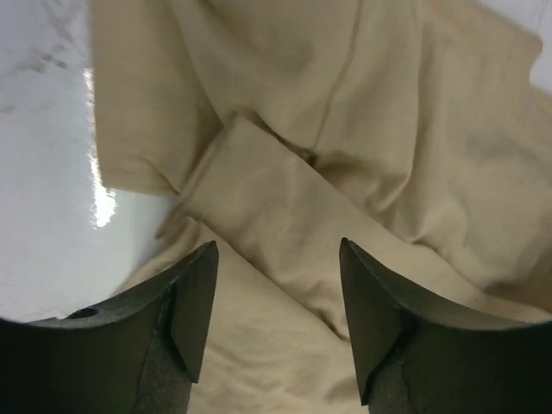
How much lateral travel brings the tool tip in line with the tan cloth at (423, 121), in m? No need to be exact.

Around 0.09 m right.

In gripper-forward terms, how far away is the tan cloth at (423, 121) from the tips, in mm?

Approximately 98 mm.

